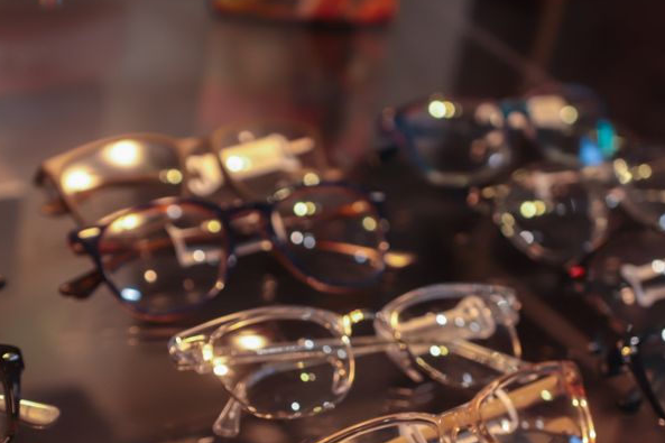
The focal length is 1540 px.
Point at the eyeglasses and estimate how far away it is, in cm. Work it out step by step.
Pixel: (328, 348)
Endpoints: (179, 368), (516, 321)
Apparent size = sqrt((516 - 179)^2 + (368 - 321)^2) = 340 px
Physical size: about 12.0 cm
Distance = focal length * physical size / apparent size = 1540 * 12.0 / 340 = 54.4 cm
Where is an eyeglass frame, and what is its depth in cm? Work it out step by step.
Pixel: (230, 259)
Endpoints: (59, 288), (387, 223)
Apparent size = sqrt((387 - 59)^2 + (288 - 223)^2) = 334 px
Physical size: about 12.5 cm
Distance = focal length * physical size / apparent size = 1540 * 12.5 / 334 = 57.6 cm
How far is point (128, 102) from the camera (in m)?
0.667
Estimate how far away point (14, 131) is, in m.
0.630
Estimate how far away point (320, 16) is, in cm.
73.2
